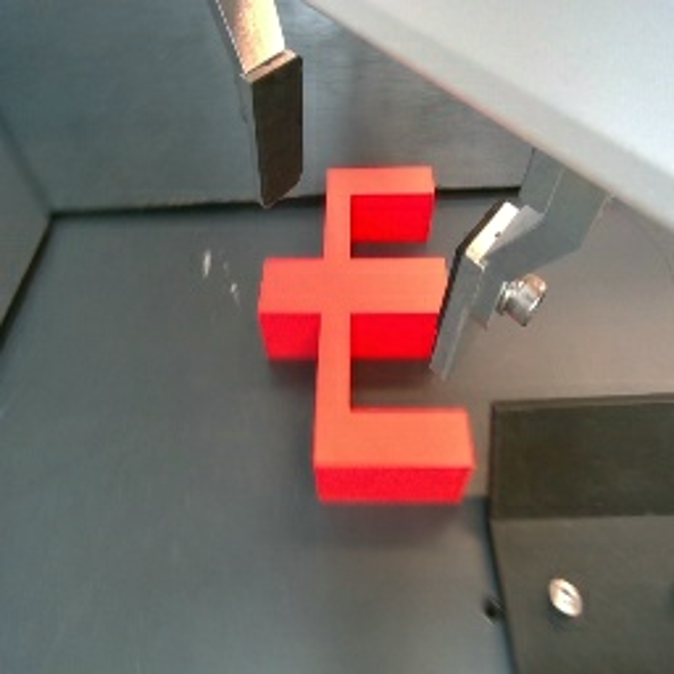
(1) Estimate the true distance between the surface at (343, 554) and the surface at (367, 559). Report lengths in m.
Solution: The surface at (343, 554) and the surface at (367, 559) are 0.011m apart.
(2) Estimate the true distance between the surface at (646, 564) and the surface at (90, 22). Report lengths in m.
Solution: The surface at (646, 564) and the surface at (90, 22) are 0.396m apart.
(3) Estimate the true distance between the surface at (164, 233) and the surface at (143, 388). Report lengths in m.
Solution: The surface at (164, 233) and the surface at (143, 388) are 0.100m apart.
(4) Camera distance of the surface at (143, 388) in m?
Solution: The surface at (143, 388) has a depth from the camera of 0.232m.
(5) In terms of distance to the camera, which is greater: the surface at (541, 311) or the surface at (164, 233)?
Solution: Of the surface at (541, 311) and the surface at (164, 233), the one farther from the camera is the surface at (164, 233).
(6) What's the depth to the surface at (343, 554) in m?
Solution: The scene depth at the surface at (343, 554) is 0.185m.
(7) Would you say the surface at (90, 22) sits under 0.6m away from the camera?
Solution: Yes.
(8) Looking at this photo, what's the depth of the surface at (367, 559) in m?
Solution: The distance between the lens and the surface at (367, 559) is 0.184m.
